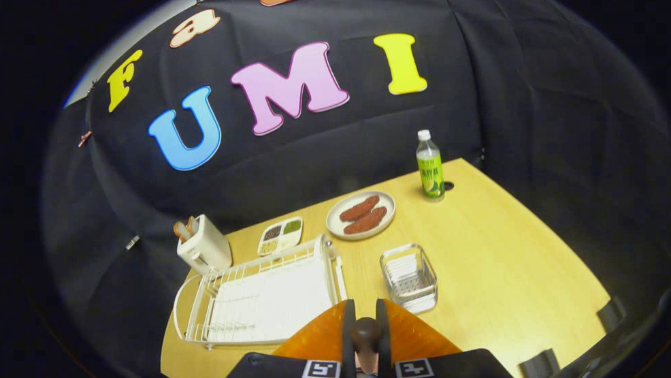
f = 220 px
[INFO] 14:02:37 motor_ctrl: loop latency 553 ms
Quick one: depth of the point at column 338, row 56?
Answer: 640mm.
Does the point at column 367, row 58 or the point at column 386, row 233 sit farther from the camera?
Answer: The point at column 367, row 58.
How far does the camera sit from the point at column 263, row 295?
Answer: 463mm.
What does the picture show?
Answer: A gripper's view of a light wooden table with a white rack, a plate of reddish-brown items, a clear bottle and a small basket, in front of a black curtain with colorful letters.
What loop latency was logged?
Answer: The logged loop latency was 553 ms.
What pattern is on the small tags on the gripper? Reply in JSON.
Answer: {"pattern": "black and white square marker"}
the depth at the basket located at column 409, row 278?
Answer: 352mm.
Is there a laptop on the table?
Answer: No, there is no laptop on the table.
